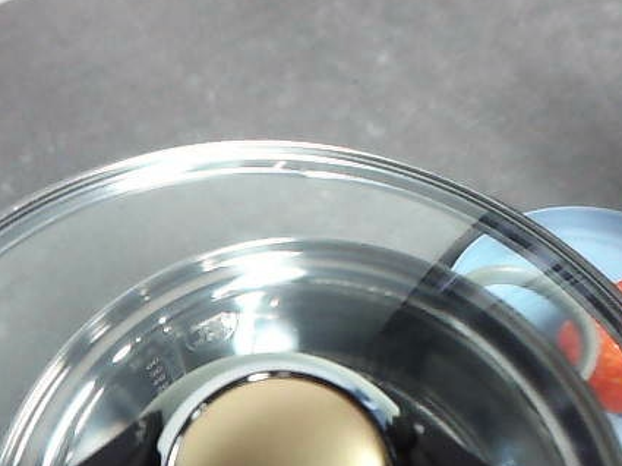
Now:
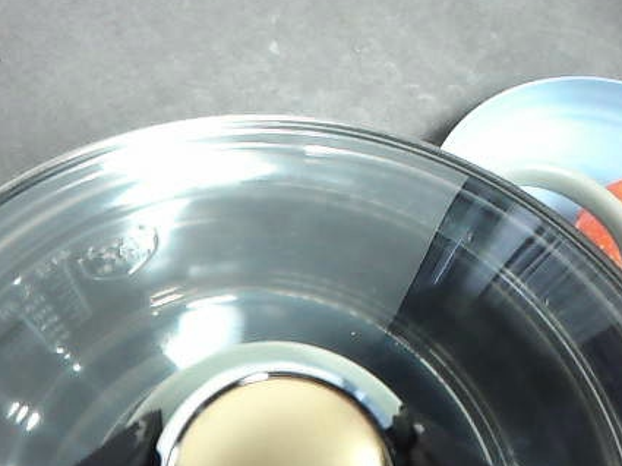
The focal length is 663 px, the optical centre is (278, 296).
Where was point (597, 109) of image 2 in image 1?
[590, 232]
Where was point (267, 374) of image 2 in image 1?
moved
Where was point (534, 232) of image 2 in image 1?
[506, 311]
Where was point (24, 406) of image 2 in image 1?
hidden
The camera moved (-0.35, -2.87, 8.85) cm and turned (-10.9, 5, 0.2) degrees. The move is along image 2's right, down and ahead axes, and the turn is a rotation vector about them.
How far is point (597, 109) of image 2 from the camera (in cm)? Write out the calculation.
Same point in image 1: (590, 232)
Lens distortion: small
With the camera's turn undone = (590, 232) rotated by (10.9, -5, -0.2) degrees = (531, 104)
Shift in x = 531 - 597 = -66 px
Pixels from centre = 531 - 278 = 253 px
Depth = (focal length * move right - pixels from centre * move ahead) / shift = (663 * (-0.35) - 253 * 8.85) / (-66) = (-232.05 - 2239.05) / (-66) = -2471.1 / (-66) = 37.4 cm
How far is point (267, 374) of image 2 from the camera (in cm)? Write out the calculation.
Same point in image 1: it moved, so can't triangulate
Depth ≈ 11.5 cm
